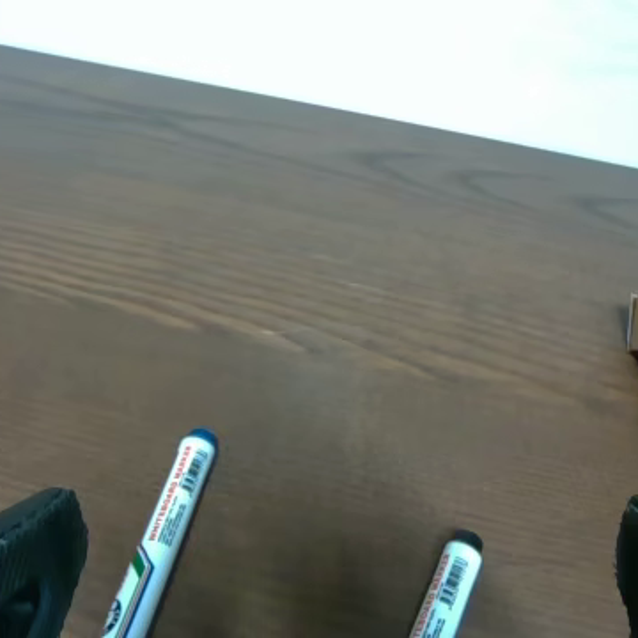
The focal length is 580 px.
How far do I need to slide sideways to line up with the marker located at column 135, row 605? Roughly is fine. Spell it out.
Seventy-five millimetres left.

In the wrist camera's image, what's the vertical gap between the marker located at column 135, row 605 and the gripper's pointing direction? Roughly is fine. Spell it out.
One hundred nine millimetres down.

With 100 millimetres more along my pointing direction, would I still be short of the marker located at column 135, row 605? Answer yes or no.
No.

